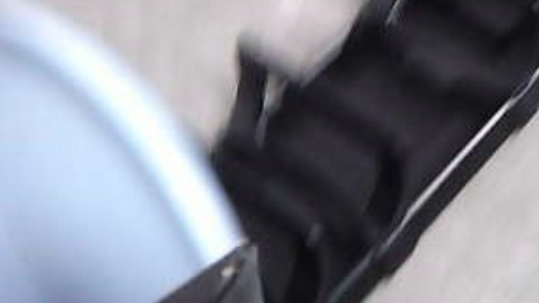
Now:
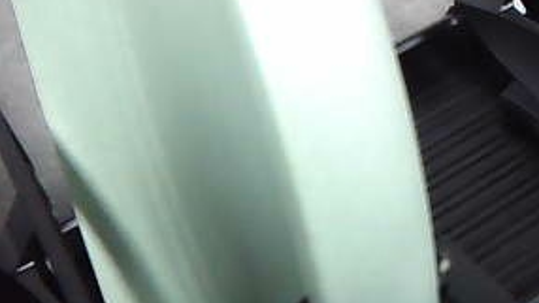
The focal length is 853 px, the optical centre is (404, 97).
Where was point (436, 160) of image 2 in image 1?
[373, 107]
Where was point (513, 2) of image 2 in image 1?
[392, 13]
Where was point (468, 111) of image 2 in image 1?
[382, 76]
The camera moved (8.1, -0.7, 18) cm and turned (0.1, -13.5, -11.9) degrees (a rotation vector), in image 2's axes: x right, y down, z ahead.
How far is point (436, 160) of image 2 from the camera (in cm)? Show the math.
Same point in image 1: (373, 107)
Lens distortion: small
With the camera's turn undone = (373, 107) rotated by (-0.1, 13.5, 11.9) degrees = (573, 123)
Parallax in x = 573 - 436 = 137 px
Pixels from centre = 573 - 404 = 169 px
Depth = (focal length · move right - pixels from centre · move ahead) / parallax = (853 · 8.1 - 169 · 18) / 137 = (6909.3 - 3042) / 137 = 3867.3 / 137 = 28.2 cm
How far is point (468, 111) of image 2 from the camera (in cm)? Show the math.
Same point in image 1: (382, 76)
Lens distortion: small
With the camera's turn undone = (382, 76) rotated by (-0.1, 13.5, 11.9) degrees = (589, 94)
Parallax in x = 589 - 468 = 121 px
Pixels from centre = 589 - 404 = 185 px
Depth = (focal length · move right - pixels from centre · move ahead) / parallax = (853 · 8.1 - 185 · 18) / 121 = (6909.3 - 3330) / 121 = 3579.3 / 121 = 29.6 cm
